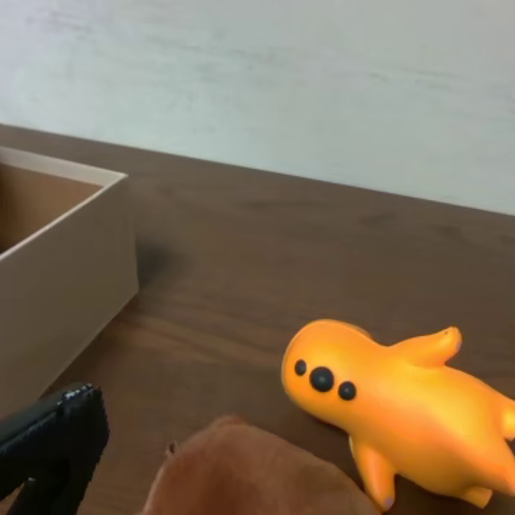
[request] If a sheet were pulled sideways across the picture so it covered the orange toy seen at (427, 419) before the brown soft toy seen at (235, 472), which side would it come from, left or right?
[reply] right
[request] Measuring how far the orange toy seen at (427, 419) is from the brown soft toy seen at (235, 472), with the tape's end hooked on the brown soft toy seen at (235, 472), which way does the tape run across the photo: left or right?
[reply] right
